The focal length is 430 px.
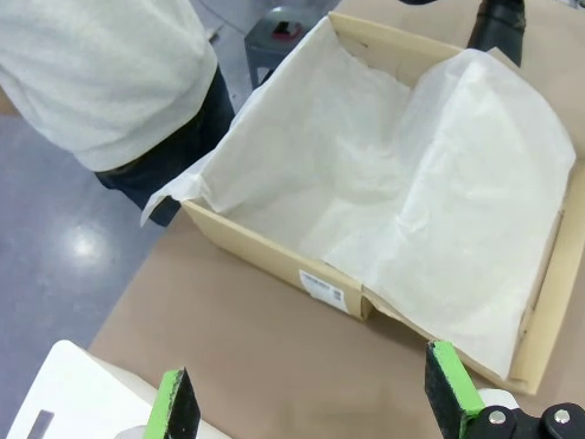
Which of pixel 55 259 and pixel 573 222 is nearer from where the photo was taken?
pixel 573 222

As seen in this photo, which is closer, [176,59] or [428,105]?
[428,105]

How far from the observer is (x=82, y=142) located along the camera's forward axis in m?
0.585

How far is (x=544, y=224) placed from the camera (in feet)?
1.419

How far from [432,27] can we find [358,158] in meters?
0.312

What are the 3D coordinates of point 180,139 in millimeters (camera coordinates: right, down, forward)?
(-192, -138, 713)

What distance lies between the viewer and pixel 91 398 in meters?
0.431

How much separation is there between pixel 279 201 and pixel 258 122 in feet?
0.350

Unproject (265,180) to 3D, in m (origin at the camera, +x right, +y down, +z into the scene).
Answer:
(-0.033, -0.046, 0.511)

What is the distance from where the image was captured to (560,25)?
630mm

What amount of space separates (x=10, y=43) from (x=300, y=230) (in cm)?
43.7

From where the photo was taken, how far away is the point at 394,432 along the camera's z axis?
0.400 metres

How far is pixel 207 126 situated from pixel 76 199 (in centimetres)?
128.4

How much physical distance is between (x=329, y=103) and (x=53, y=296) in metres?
1.531

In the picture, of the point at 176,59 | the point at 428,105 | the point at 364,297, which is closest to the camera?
the point at 364,297

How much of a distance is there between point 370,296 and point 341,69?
326mm

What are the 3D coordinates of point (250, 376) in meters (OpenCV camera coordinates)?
(-0.047, 0.174, 0.452)

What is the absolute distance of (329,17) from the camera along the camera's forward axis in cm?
52.2

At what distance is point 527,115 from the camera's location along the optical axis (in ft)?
1.400

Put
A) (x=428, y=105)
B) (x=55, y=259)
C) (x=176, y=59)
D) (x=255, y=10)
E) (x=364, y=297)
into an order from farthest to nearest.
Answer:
(x=255, y=10), (x=55, y=259), (x=176, y=59), (x=428, y=105), (x=364, y=297)

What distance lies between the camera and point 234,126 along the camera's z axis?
0.467 m

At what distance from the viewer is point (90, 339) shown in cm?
146.5

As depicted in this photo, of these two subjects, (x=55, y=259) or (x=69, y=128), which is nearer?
(x=69, y=128)
